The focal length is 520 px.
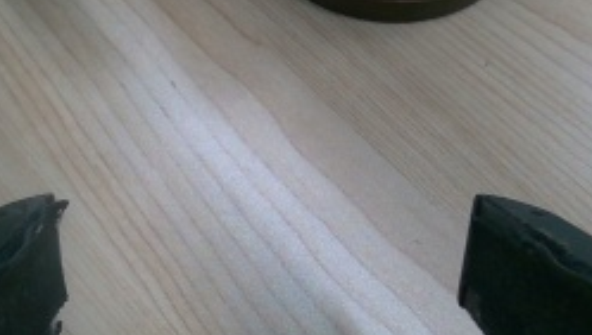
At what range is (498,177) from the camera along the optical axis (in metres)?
0.18

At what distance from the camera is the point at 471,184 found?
17.4 cm

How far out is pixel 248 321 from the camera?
0.488 feet

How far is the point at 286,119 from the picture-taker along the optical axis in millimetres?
178

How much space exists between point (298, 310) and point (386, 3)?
4.35 inches

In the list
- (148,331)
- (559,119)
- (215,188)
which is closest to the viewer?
(148,331)

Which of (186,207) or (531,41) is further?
(531,41)

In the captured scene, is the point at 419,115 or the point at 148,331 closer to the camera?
the point at 148,331

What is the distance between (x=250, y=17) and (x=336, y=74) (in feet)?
0.13

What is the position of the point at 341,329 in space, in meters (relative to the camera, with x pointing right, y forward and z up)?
(0.013, 0.151, -0.047)

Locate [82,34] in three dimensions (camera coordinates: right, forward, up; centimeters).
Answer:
(-7.9, 18.5, 5.0)

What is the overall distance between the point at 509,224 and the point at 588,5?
6.12 inches

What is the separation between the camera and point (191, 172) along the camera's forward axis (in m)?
0.17

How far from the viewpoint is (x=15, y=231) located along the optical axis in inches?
2.90

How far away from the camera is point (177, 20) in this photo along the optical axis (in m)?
0.19

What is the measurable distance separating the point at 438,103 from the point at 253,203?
7.3 centimetres

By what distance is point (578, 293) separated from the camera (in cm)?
7.4

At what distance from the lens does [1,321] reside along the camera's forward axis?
0.07m

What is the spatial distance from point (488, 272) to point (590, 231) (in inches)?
3.76

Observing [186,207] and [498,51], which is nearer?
[186,207]

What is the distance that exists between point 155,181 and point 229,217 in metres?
0.03

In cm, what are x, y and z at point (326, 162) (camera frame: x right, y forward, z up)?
(0.9, 17.3, 0.1)

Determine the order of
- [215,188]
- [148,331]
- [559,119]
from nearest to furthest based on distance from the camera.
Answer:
1. [148,331]
2. [215,188]
3. [559,119]
